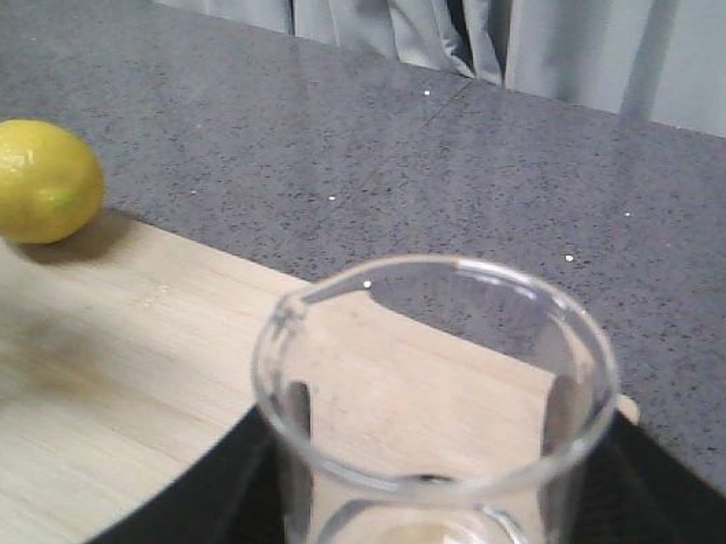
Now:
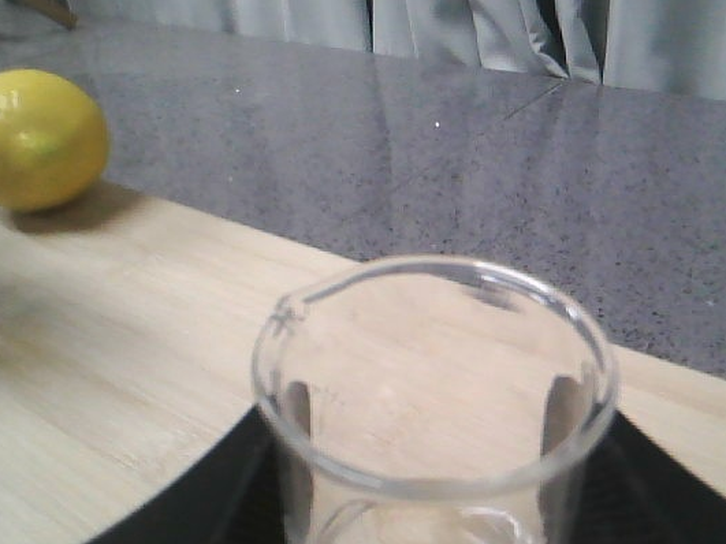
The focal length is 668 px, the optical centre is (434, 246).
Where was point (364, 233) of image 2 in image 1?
[323, 251]
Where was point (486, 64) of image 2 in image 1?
[402, 58]
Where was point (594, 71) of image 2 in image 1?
[497, 76]
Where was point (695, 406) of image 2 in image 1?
hidden
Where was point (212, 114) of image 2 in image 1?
[156, 111]
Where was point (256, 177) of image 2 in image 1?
[217, 189]
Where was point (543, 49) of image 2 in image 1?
[454, 53]
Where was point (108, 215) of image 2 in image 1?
[108, 244]
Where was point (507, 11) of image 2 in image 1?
[424, 17]
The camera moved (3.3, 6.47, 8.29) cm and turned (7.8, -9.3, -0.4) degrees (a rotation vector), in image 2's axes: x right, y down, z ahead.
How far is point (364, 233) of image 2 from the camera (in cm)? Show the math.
Match in image 1: (323, 251)
Lens distortion: small
With the camera's turn undone = (323, 251) rotated by (-7.8, 9.3, 0.4) degrees = (432, 342)
Parallax in y = 342 − 233 = 109 px
Pixels from centre = 342 − 246 = 96 px
Depth = (focal length × move down − pixels from centre × move ahead) / parallax = (668 × 6.47 − 96 × 8.29) / 109 = (4321.96 − 795.84) / 109 = 3526.12 / 109 = 32.3 cm
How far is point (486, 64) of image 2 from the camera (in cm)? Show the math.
Match in image 1: (402, 58)
Lens distortion: small
With the camera's turn undone = (402, 58) rotated by (-7.8, 9.3, 0.4) degrees = (511, 153)
Parallax in y = 153 − 64 = 89 px
Pixels from centre = 153 − 246 = -93 px
Depth = (focal length × move down − pixels from centre × move ahead) / parallax = (668 × 6.47 − (-93) × 8.29) / 89 = (4321.96 − (-770.97)) / 89 = 5092.93 / 89 = 57.2 cm
